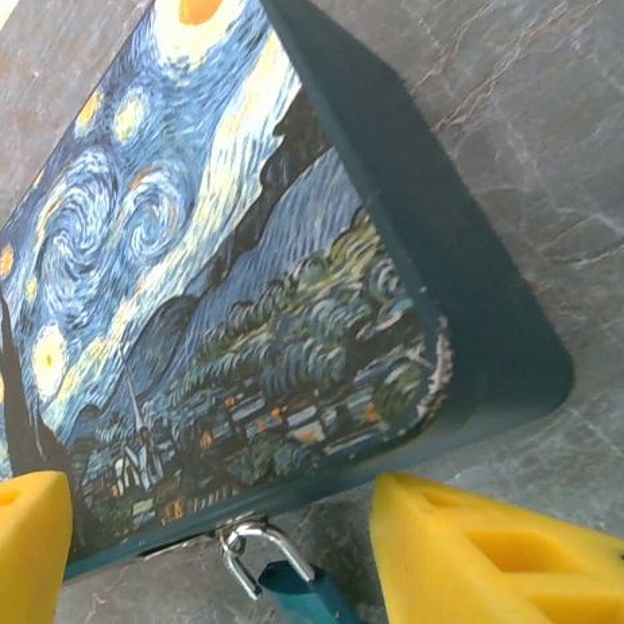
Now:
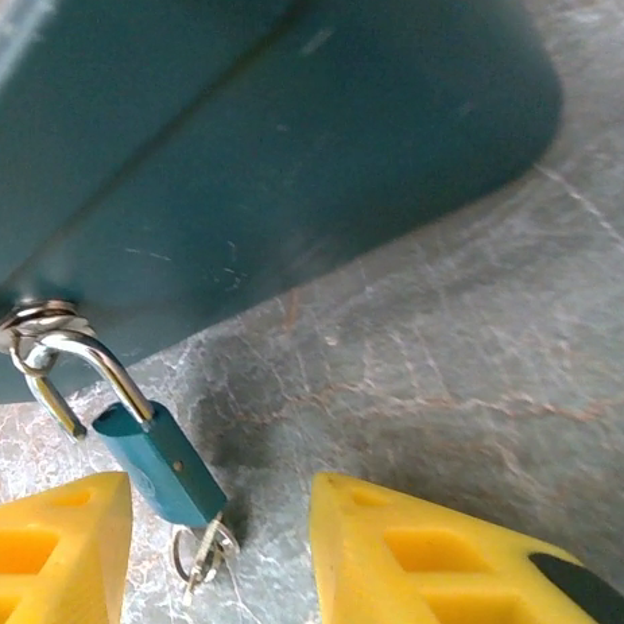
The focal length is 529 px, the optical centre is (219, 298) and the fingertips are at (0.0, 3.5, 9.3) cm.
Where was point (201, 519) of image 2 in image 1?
out of view
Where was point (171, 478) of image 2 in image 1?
out of view
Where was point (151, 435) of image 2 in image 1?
[317, 592]
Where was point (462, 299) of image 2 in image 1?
[528, 489]
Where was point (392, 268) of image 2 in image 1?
[473, 463]
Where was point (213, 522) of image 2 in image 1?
out of view
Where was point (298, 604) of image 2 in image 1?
out of view
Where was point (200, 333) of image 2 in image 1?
[322, 499]
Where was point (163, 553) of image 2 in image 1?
out of view
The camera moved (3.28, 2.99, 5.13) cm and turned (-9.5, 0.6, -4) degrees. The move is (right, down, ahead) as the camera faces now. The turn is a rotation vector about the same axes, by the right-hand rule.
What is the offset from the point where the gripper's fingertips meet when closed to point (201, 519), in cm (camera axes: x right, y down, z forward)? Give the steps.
Match in image 1: out of view, so can't triangulate
Estimated depth ~ 10.5 cm
Right of the camera = (x - centre x) * depth / focal length = (201 - 219) * 10.5 / 529 = -0.4 cm
Down from the camera = (y - centre y) * depth / focal length = (519 - 298) * 10.5 / 529 = 4.4 cm
From the fingertips = (right, down, depth) - fingertips = (-0.4, 4.4, 10.5) - (0.0, 3.5, 9.3) = (-0.4, 0.9, 1.2) cm
Between the fingers? maybe
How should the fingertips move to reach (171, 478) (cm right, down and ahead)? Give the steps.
Match in image 1: out of view, so can't triangulate
Estimated depth ~ 10.2 cm
Right of the camera = (x - centre x) * depth / focal length = (171 - 219) * 10.2 / 529 = -0.9 cm
Down from the camera = (y - centre y) * depth / focal length = (478 - 298) * 10.2 / 529 = 3.5 cm
From the fingertips = (right, down, depth) - fingertips = (-0.9, 3.5, 10.2) - (0.0, 3.5, 9.3) = (-0.9, 0.0, 0.9) cm
Between the fingers? maybe
